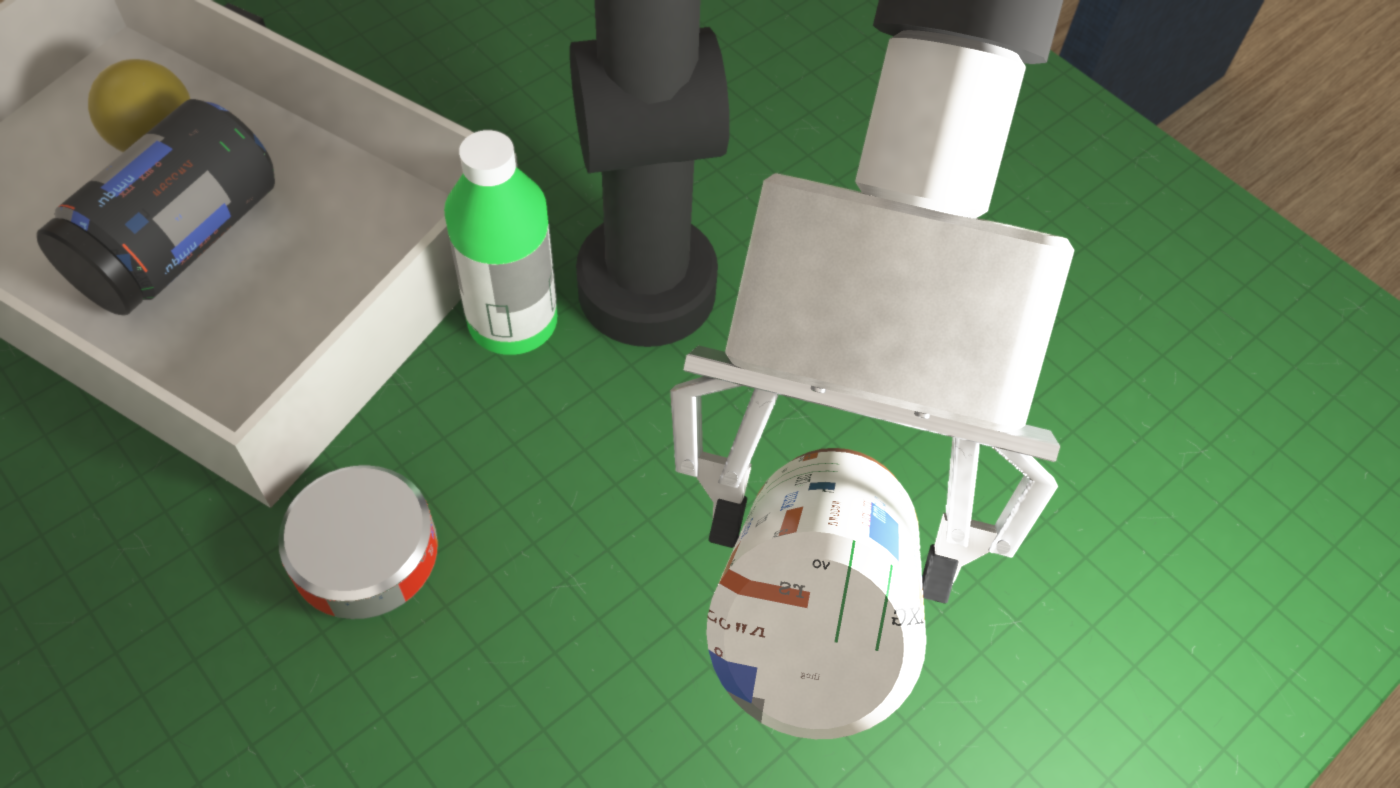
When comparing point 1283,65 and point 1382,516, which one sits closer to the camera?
point 1382,516

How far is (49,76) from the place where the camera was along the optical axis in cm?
90.2

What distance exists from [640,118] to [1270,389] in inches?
18.22

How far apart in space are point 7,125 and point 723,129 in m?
0.564

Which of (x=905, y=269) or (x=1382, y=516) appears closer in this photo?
(x=905, y=269)

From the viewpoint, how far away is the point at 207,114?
79.1 cm

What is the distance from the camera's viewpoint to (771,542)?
1.160ft

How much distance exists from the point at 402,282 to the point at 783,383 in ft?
1.343

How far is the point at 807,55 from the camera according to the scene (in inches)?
37.75

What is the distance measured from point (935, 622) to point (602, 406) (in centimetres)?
24.6

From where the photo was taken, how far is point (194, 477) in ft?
2.427

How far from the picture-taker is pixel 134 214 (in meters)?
0.752

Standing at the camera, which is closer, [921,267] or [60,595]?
[921,267]

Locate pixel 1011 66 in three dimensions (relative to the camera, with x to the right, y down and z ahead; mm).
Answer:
(94, -98, 365)

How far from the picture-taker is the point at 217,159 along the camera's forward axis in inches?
30.88

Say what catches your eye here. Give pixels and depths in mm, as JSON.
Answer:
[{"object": "jar", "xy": [822, 599], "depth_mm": 349}, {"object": "can", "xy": [358, 542], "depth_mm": 683}]

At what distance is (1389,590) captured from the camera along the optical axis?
73.1cm

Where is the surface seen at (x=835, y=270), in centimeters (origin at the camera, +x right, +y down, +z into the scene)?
(4.2, -3.9, 38.1)
